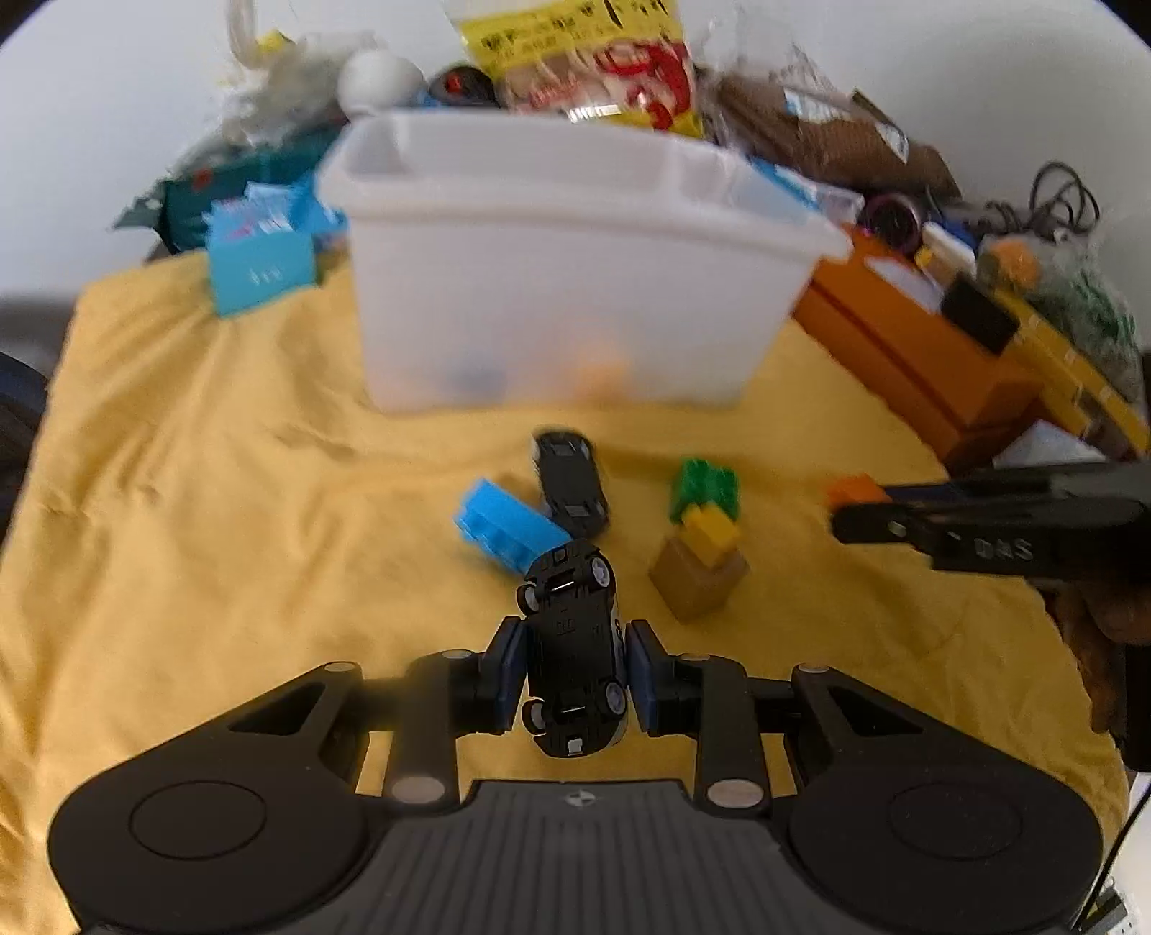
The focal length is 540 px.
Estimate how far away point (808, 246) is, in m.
0.236
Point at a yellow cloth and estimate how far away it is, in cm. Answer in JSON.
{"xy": [216, 540], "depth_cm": 20.9}
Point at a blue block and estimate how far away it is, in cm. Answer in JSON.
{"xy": [508, 529], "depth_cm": 22.2}
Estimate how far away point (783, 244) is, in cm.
23.1
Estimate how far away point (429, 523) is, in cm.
24.2
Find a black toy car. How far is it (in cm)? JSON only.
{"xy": [574, 651], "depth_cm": 13.7}
